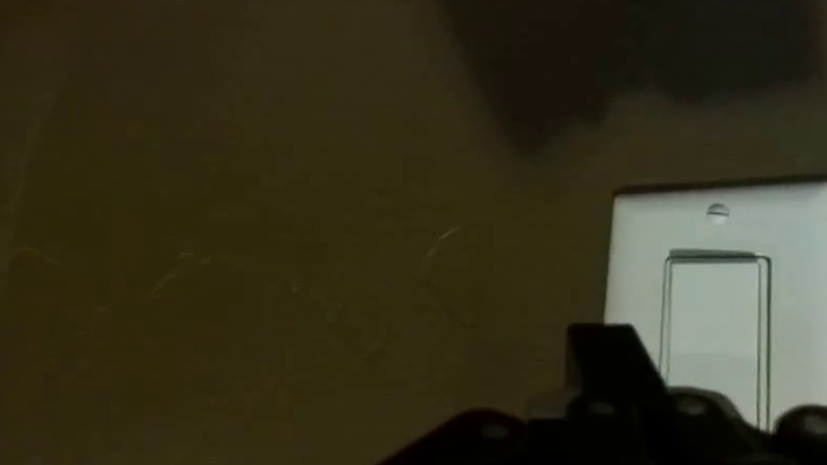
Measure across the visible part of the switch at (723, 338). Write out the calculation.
True size ≈ 3.1 cm
Endpoints: (662, 338), (767, 339)
Apparent size = √((767 − 662)² + (339 − 338)²) = 105 px
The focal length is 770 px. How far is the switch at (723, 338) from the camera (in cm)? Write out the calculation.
Distance = focal length × true size / apparent size = 770 × 3.1 / 105 = 22.7 cm
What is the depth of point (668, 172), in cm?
26.8
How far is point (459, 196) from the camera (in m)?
0.302
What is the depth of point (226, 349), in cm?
32.6
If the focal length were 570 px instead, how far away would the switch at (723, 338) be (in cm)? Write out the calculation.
Distance = focal length × true size / apparent size = 570 × 3.1 / 105 = 16.8 cm
